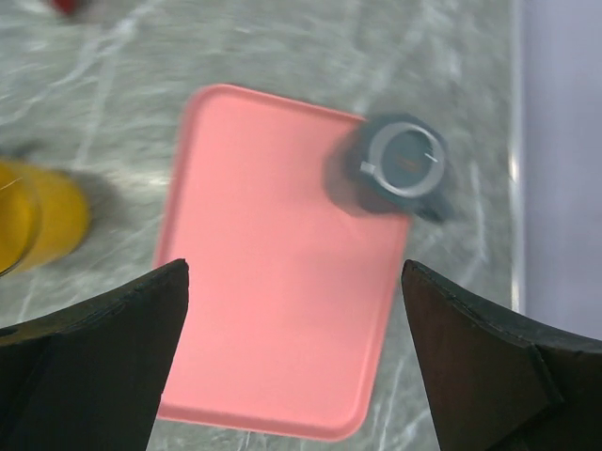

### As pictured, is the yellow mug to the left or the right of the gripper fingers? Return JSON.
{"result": "left"}

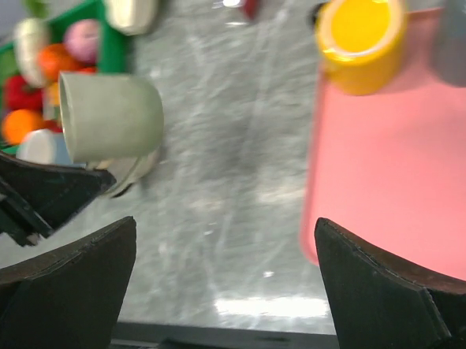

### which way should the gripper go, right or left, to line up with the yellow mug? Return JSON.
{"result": "right"}

